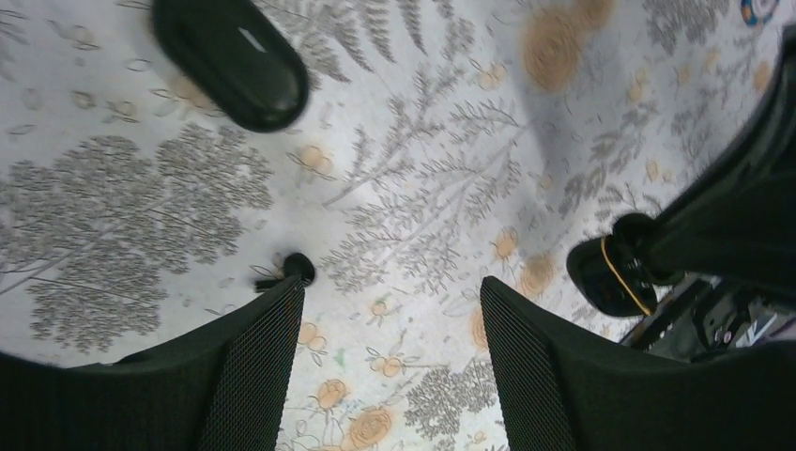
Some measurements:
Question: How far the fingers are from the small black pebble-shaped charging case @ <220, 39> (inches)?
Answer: Approximately 4 inches.

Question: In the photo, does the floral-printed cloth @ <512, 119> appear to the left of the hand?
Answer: Nope.

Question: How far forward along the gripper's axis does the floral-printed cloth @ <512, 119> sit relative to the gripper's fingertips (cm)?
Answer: Approximately 12 centimeters.

